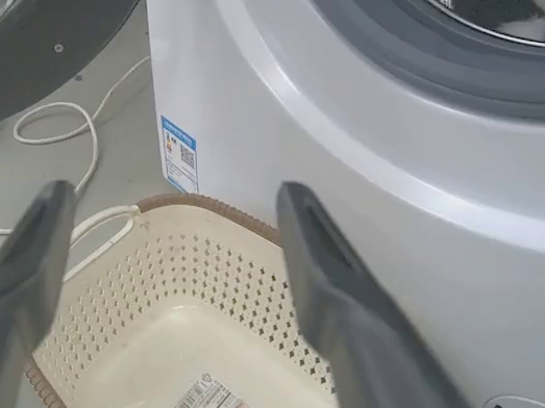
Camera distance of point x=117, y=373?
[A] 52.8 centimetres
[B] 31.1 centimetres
[A]
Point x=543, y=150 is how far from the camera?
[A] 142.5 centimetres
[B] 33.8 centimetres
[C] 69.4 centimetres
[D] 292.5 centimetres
[B]
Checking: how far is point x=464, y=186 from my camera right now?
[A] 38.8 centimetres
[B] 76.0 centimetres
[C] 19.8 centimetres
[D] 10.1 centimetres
[A]
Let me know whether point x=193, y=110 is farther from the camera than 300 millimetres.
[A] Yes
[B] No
[A]
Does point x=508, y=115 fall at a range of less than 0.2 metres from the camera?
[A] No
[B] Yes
[A]
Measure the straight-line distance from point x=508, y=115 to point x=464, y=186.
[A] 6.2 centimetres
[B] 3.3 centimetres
[A]
